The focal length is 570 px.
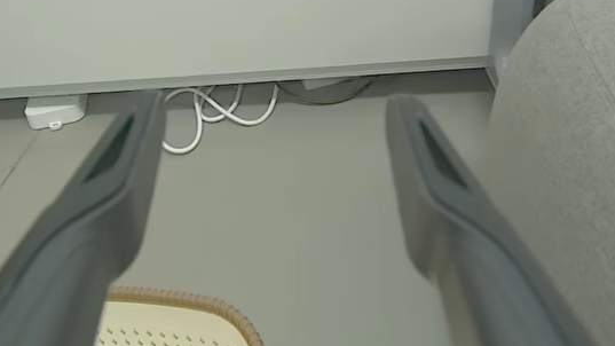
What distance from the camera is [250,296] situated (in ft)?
2.159

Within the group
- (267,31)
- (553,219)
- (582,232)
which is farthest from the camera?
(267,31)

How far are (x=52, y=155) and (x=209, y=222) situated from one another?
12.08 inches

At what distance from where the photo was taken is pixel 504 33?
767 millimetres

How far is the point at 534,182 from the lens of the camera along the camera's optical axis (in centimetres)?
39.7

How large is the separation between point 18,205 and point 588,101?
734 millimetres

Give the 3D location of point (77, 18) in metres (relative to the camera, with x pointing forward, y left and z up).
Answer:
(0.764, 0.333, 0.220)

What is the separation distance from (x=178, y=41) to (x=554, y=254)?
1.971 feet

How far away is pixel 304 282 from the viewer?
2.174 feet

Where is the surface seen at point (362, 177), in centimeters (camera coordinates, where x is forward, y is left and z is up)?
(76.7, -7.2, -0.4)

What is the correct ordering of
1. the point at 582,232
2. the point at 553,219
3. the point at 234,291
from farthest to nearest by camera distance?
the point at 234,291 > the point at 553,219 > the point at 582,232

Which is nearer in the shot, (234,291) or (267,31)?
(234,291)

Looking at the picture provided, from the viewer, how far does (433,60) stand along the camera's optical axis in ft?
2.642

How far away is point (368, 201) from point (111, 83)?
43.4 cm

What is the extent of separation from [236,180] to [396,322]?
0.956 feet

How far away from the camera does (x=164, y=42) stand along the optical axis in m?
0.793

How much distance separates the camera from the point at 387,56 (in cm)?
80.1

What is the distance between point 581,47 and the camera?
1.254 feet

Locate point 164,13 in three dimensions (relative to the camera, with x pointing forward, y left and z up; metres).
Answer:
(0.755, 0.204, 0.224)

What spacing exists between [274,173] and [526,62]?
1.376ft

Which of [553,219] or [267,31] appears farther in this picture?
[267,31]

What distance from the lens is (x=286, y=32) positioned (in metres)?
0.774

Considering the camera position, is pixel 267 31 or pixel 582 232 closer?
pixel 582 232
